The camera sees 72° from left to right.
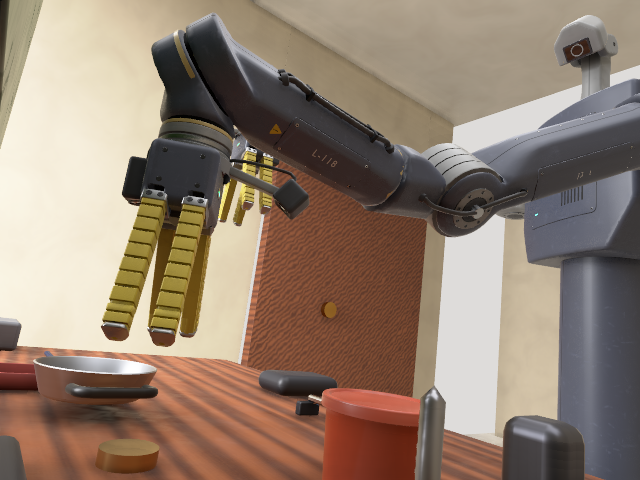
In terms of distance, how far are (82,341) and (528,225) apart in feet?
7.132

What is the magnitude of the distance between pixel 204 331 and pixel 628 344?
227.0 cm

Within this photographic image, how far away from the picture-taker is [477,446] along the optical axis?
55.3 cm

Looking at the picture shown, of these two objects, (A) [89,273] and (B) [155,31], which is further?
(B) [155,31]

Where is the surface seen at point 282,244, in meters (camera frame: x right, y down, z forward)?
(-0.250, 0.030, 2.925)

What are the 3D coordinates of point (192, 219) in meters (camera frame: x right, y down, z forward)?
(-0.095, -0.015, 0.328)

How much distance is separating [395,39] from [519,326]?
3195 millimetres

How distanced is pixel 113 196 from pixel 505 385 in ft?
13.802

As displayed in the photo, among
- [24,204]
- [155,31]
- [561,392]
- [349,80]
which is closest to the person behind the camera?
[561,392]

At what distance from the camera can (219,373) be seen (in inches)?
36.13

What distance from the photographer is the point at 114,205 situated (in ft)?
7.827

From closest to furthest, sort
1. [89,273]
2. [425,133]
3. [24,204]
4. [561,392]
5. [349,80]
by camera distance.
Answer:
1. [561,392]
2. [24,204]
3. [89,273]
4. [349,80]
5. [425,133]

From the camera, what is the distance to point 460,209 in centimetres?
54.2

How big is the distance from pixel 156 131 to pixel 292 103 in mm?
2387

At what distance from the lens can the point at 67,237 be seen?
88.12 inches

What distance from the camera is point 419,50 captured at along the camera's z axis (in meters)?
3.308

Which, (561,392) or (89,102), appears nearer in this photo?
(561,392)

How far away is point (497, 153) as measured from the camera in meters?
0.588

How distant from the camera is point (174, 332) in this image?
0.948 feet

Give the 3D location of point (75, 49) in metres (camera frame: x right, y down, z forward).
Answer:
(-1.299, -1.012, 2.330)

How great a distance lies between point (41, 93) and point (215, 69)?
2.358 metres

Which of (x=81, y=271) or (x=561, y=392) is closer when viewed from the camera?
(x=561, y=392)

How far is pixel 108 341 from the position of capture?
231.5cm
